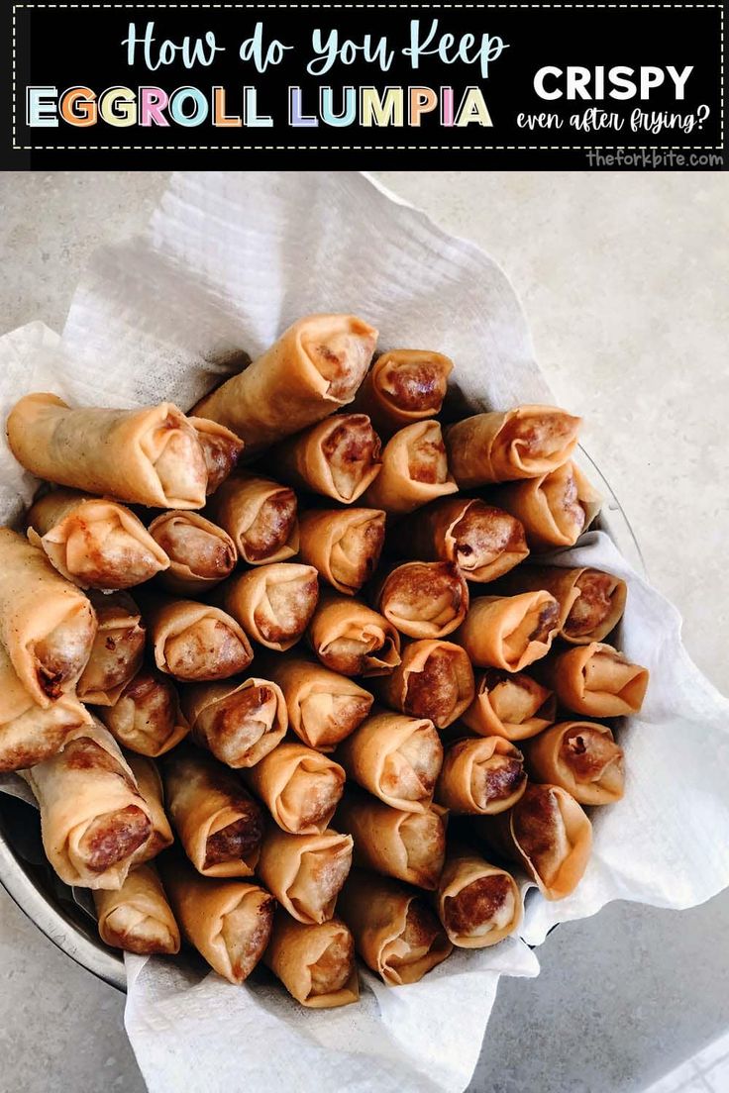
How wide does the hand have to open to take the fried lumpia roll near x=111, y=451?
~3.8 cm
